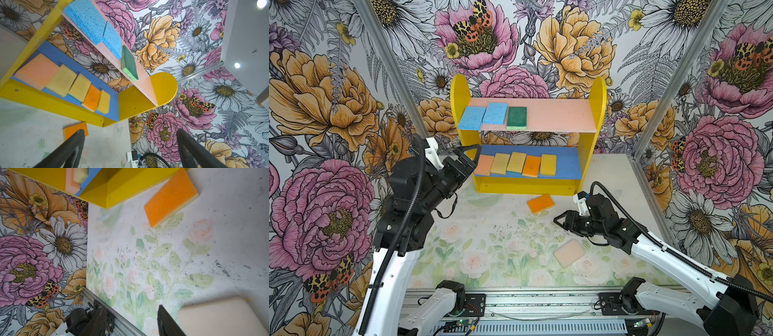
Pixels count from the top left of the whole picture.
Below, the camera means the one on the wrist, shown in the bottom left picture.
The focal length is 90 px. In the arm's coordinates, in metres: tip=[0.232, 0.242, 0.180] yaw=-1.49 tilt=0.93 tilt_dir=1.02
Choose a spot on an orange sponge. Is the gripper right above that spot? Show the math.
Orange sponge: at (170, 198)
Spot straight below the gripper: (186, 282)
Error right in the image ≈ -0.026 m
Error up in the image ≈ 0.180 m
Image right, in the arm's axes = (cos(yaw), sin(yaw)) = (cos(-1.49), sin(-1.49)) = (0.081, -0.997)
Image up, in the arm's axes = (-sin(yaw), cos(yaw)) = (0.997, 0.081)
Move = error right · image right + error up · image up = -0.026 · (0.081, -0.997) + 0.180 · (0.997, 0.081) = (0.177, 0.041) m
Target = tip + move = (0.232, 0.242) + (0.177, 0.041) = (0.409, 0.283) m
Distance to move = √(0.177² + 0.041²) = 0.182 m
Lined up (within 0.02 m)? 0.182 ≥ 0.02, so no
